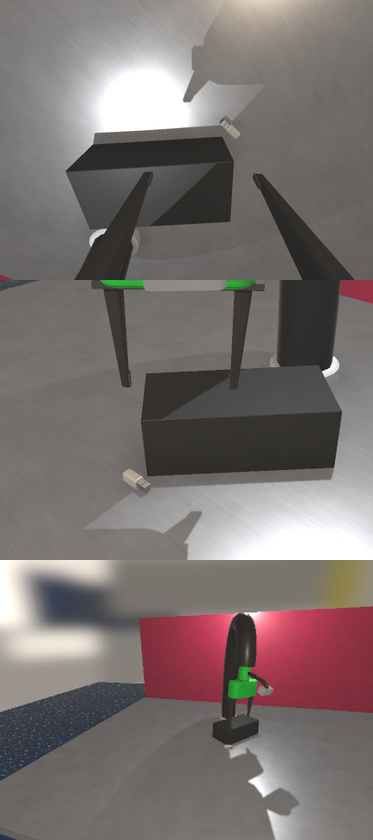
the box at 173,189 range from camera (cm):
21.3
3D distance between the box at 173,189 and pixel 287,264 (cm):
37.0
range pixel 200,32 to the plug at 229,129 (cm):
12.2
